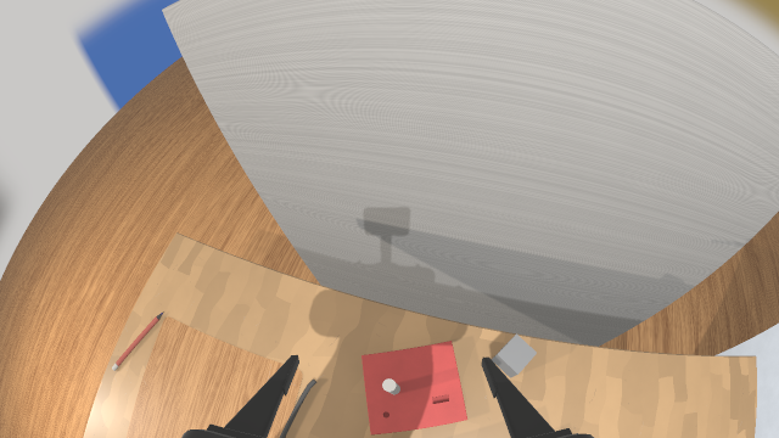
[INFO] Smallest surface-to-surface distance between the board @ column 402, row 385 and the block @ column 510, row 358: 4 cm
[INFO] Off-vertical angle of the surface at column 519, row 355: 90 degrees
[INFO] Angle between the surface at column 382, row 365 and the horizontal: 0 degrees
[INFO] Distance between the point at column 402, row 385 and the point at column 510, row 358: 11 cm
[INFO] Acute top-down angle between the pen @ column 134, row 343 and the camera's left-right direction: 49 degrees
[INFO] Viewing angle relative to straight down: 37 degrees
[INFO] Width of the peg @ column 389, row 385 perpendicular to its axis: 1 cm
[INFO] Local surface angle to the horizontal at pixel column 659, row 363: 0 degrees
